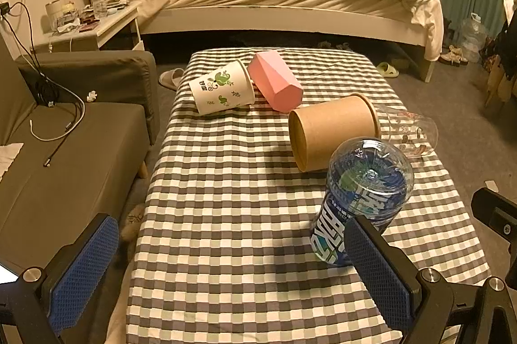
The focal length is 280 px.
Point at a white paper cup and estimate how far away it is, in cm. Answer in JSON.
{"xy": [226, 87], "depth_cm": 36.8}
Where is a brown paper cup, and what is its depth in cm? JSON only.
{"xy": [319, 128], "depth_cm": 27.4}
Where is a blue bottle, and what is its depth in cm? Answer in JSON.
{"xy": [371, 178], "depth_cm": 17.4}
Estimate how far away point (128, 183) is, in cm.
72.1
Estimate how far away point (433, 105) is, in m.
1.28
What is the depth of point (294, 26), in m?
1.35
